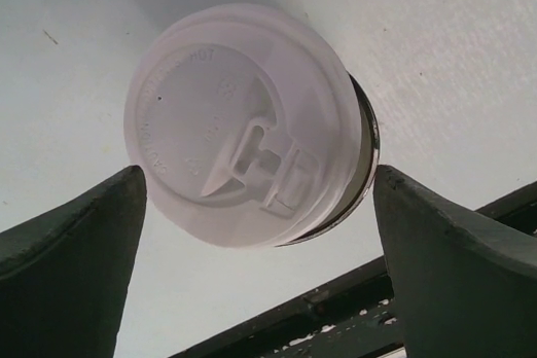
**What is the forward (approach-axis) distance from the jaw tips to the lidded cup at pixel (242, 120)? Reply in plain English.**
Measured along the approach axis, the fingertips are short of the lidded cup at pixel (242, 120) by 0.015 meters.

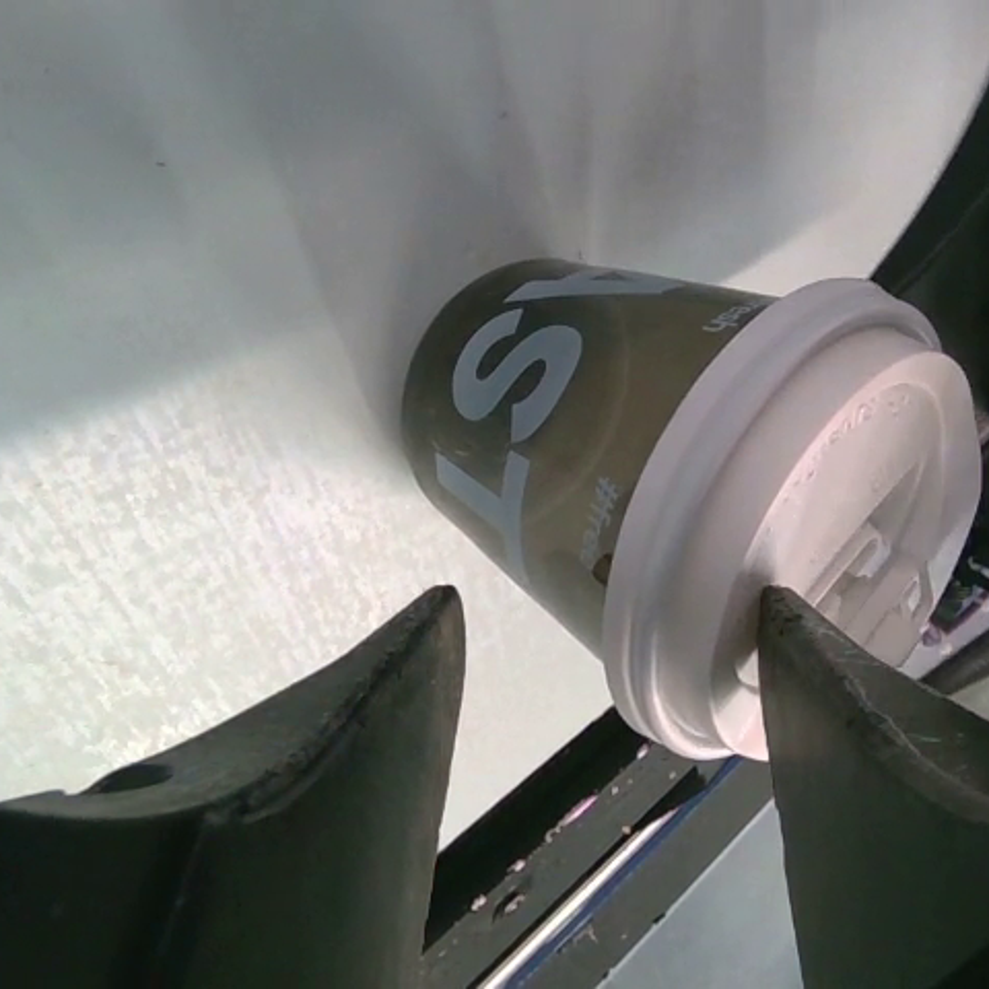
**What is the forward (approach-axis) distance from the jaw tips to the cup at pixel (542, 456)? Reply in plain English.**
Measured along the approach axis, the fingertips are short of the cup at pixel (542, 456) by 0.022 meters.

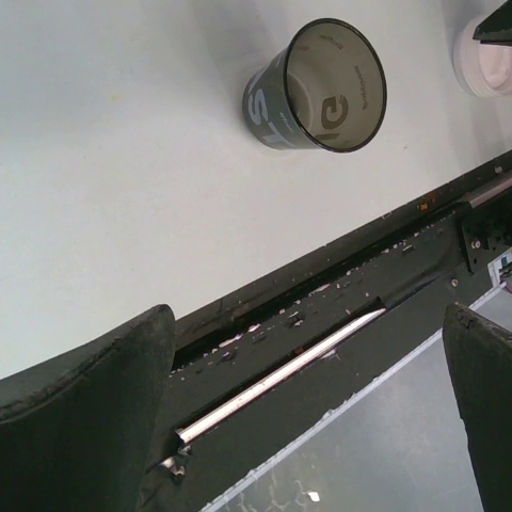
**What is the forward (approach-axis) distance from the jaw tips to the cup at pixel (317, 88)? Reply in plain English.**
Measured along the approach axis, the fingertips are short of the cup at pixel (317, 88) by 0.269 meters.

